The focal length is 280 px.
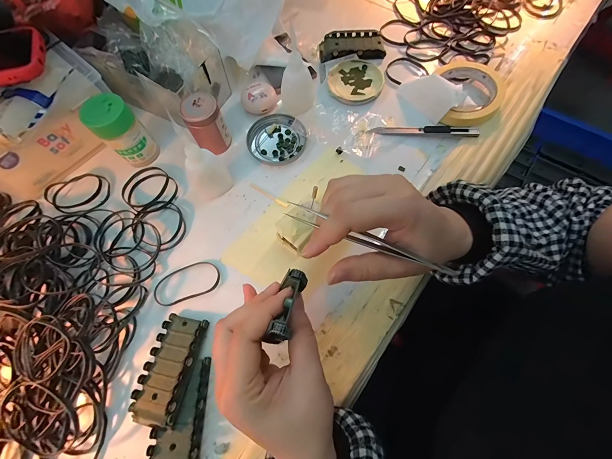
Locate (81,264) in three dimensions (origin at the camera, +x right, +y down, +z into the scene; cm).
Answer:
(-25.6, 3.9, 31.6)

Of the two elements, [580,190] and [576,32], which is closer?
[580,190]

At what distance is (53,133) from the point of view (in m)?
0.332

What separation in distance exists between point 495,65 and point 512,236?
0.342m

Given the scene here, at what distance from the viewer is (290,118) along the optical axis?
38.5 cm

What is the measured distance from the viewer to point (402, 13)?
466mm

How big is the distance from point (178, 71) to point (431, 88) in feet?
1.068

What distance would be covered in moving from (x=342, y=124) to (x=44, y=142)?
369 mm

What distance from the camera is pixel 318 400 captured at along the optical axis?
17.9 centimetres

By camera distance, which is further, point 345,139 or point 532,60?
point 532,60

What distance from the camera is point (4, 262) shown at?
284 mm

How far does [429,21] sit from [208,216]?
0.453 meters

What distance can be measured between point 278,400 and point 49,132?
0.396 metres

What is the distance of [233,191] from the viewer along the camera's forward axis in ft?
1.167

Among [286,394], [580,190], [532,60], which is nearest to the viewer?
[286,394]

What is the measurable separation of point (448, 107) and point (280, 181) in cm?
24.0

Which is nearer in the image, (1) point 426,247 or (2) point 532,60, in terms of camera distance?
(1) point 426,247

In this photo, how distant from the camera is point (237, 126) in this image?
0.384 m

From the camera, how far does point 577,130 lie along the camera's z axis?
0.645m

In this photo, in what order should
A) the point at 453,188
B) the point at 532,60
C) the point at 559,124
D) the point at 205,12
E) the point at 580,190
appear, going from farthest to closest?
the point at 559,124
the point at 532,60
the point at 205,12
the point at 580,190
the point at 453,188

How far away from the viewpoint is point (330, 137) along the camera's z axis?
370 millimetres

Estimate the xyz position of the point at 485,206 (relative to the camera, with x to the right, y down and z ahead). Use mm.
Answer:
(148, -19, 228)

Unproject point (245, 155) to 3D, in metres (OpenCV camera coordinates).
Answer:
(-0.081, -0.098, 0.368)
